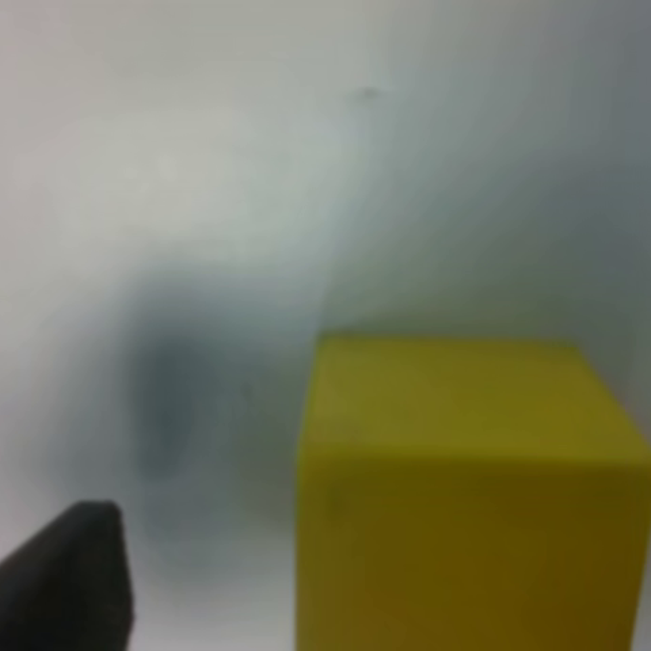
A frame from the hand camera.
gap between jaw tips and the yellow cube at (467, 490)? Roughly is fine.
Around 3 cm to the yellow cube at (467, 490).

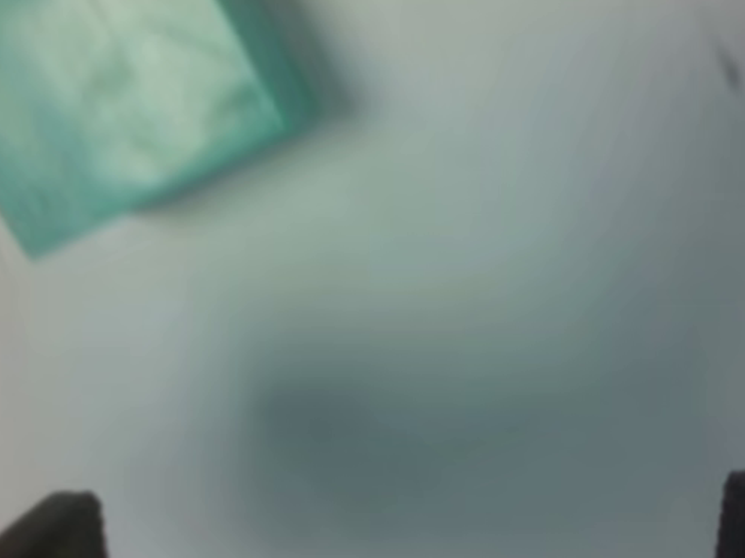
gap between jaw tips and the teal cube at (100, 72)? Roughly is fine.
Around 8 cm to the teal cube at (100, 72).

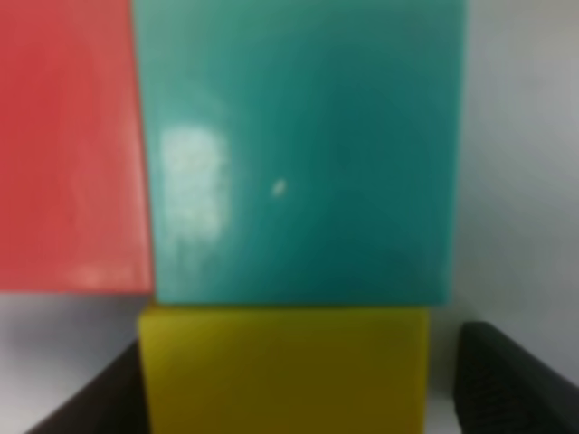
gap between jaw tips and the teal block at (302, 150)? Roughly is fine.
Around 5 cm to the teal block at (302, 150).

